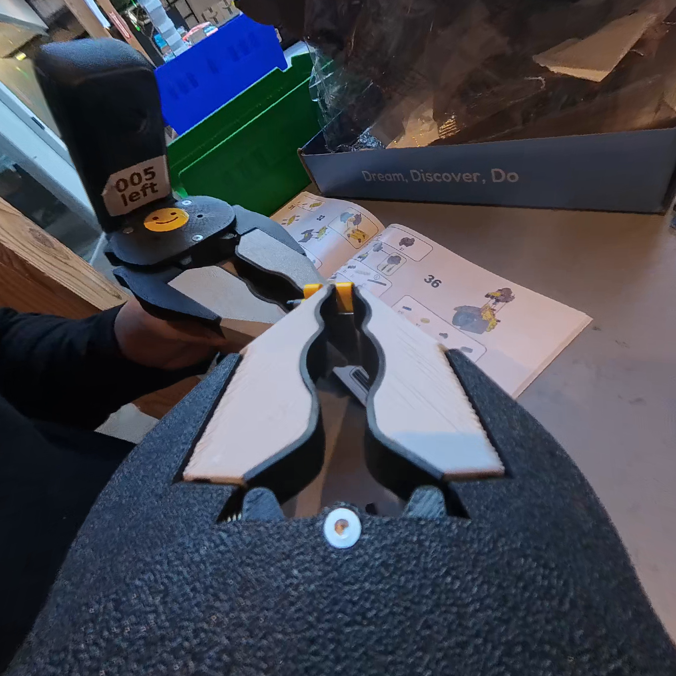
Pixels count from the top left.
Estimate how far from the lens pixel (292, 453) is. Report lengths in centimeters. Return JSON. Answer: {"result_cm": 6.9}
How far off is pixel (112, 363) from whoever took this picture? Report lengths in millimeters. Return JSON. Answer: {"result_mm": 261}
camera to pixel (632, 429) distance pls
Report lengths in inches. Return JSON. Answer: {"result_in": 5.6}
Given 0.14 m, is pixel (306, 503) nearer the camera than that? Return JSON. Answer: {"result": false}
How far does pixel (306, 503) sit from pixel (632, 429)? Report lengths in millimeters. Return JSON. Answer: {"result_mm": 164}
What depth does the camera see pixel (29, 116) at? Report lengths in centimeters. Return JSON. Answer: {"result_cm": 351.6}
